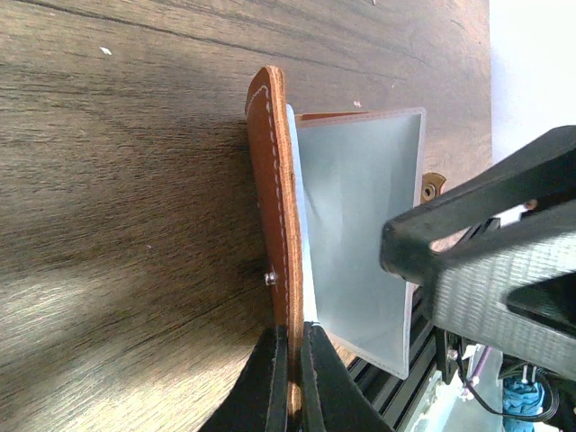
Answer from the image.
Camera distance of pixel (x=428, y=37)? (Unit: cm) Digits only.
32
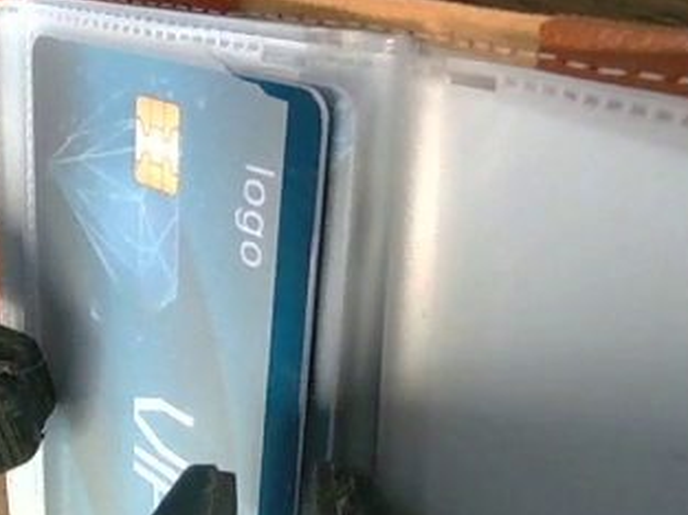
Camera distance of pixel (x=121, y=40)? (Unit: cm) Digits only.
10
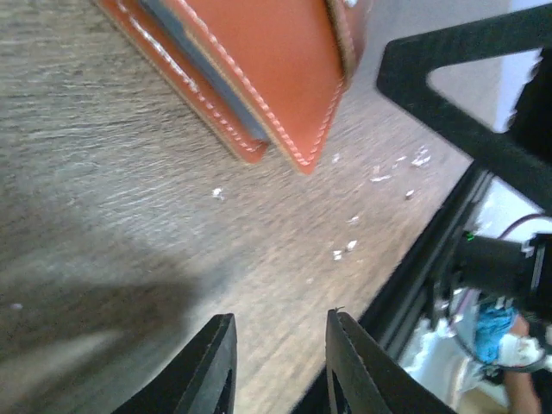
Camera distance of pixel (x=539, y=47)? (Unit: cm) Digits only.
8
